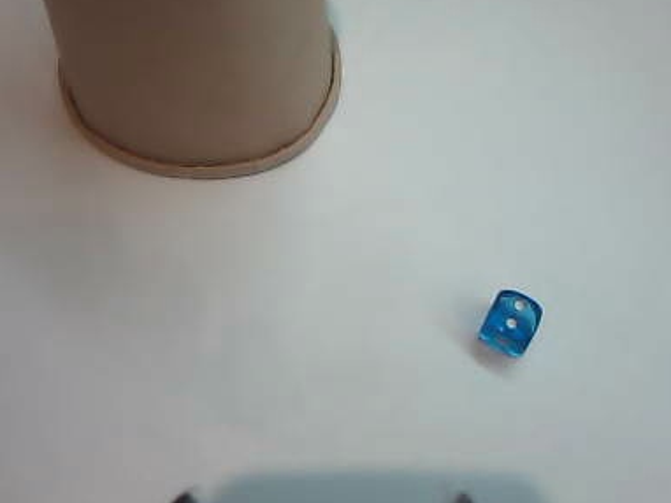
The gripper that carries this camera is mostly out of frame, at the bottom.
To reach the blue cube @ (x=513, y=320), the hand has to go right.
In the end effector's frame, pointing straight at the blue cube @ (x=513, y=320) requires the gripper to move down.
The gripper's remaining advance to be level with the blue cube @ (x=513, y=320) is 0.08 m.
